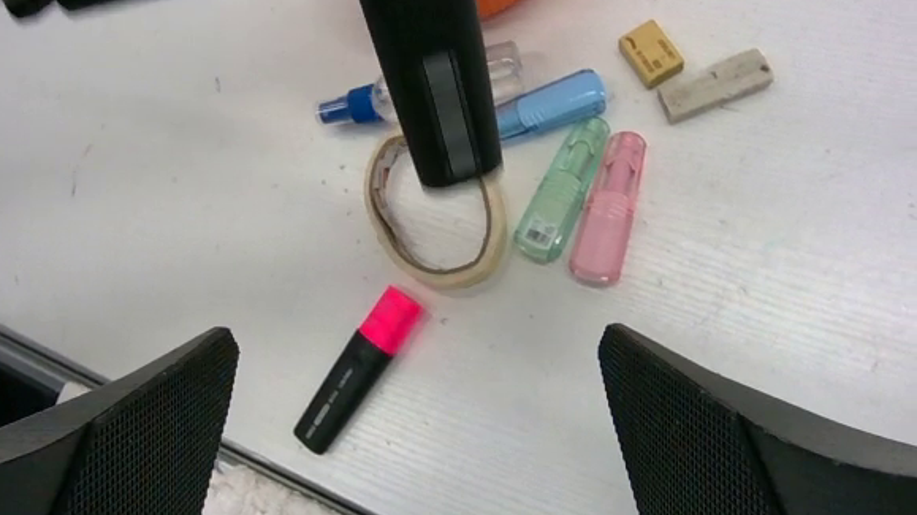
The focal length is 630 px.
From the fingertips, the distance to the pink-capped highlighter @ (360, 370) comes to 21.2 cm.
